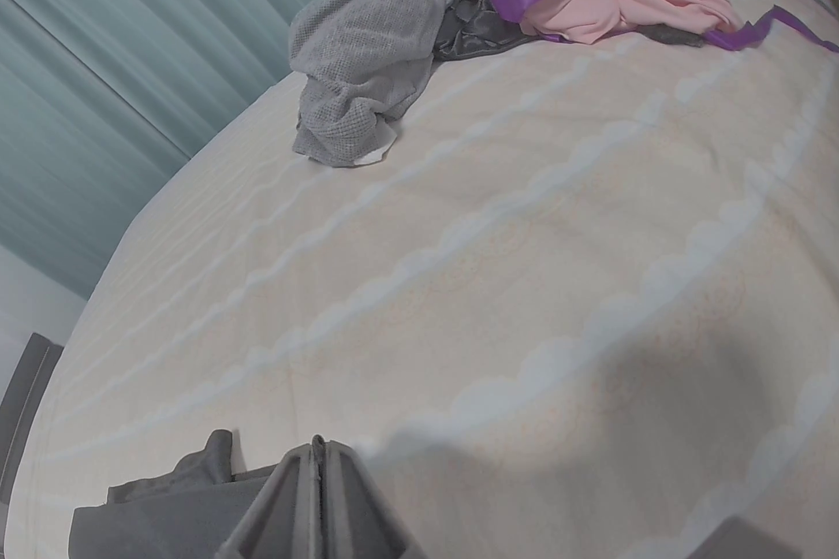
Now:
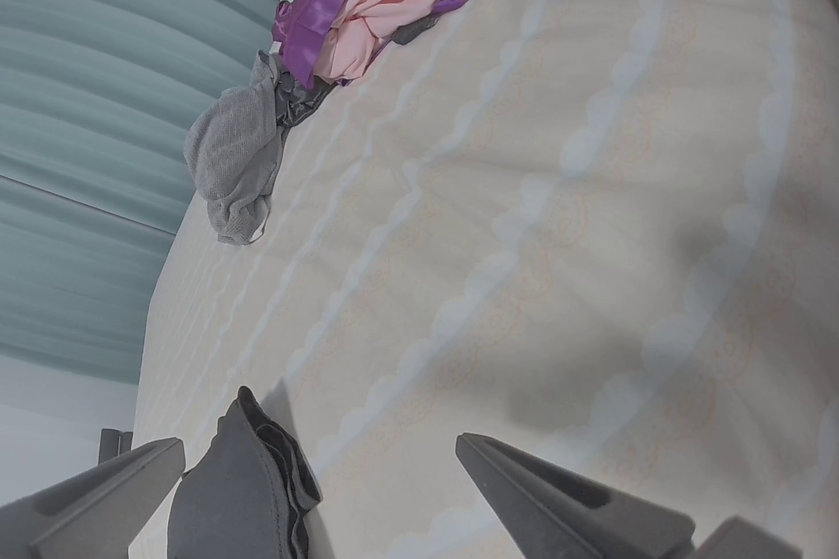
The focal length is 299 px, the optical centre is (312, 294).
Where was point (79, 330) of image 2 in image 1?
[50, 220]
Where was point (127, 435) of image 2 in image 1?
[56, 349]
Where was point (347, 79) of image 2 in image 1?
[566, 39]
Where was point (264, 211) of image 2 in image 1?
[390, 134]
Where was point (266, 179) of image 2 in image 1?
[400, 99]
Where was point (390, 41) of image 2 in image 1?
[637, 32]
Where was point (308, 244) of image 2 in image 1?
[527, 193]
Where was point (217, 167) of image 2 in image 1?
[348, 47]
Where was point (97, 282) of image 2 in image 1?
[87, 177]
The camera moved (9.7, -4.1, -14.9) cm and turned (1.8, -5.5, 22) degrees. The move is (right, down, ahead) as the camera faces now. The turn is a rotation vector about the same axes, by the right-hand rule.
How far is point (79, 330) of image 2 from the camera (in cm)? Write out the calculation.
In image 1: (50, 220)
Lens distortion: too large to triangulate
Depth: about 187.4 cm
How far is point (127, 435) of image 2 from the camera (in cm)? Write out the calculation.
In image 1: (56, 349)
Lens distortion: too large to triangulate
Depth: about 208.2 cm
